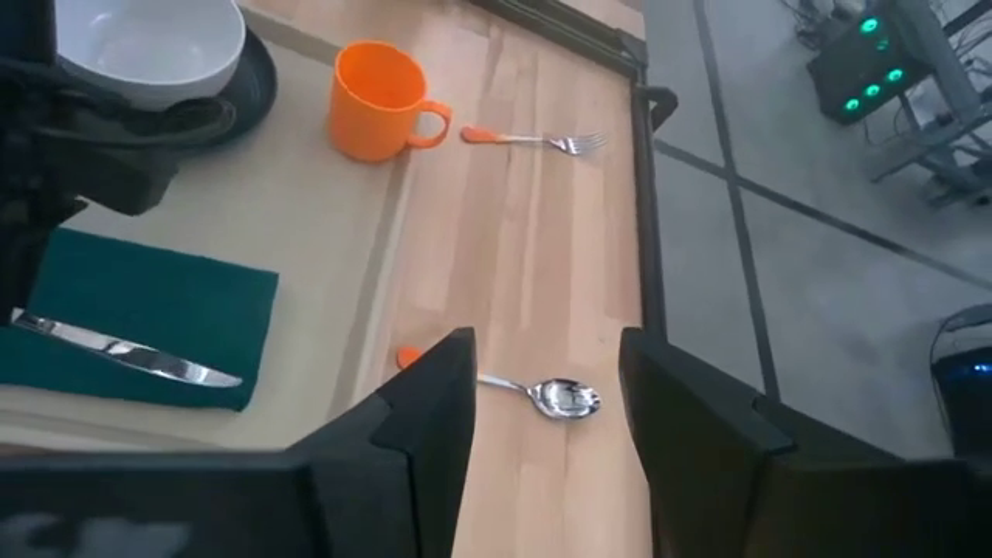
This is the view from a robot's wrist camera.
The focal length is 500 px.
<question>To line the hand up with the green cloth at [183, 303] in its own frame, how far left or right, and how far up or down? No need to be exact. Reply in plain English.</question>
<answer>The sideways and vertical offset from the gripper's axis to the green cloth at [183, 303] is 264 mm to the left and 104 mm down.</answer>
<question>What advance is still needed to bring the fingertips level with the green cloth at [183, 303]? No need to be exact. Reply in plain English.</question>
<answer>Around 269 mm to go.</answer>
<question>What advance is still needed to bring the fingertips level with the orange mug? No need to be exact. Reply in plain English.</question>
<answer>Around 388 mm to go.</answer>
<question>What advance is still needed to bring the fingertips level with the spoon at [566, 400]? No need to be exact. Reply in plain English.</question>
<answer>Around 331 mm to go.</answer>
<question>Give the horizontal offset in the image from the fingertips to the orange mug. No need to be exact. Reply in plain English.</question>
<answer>That's 123 mm to the left.</answer>
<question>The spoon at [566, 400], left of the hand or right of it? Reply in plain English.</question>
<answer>Pretty sure it's right.</answer>
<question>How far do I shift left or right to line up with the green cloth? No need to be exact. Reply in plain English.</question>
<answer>264 mm to the left to line up with the green cloth.</answer>
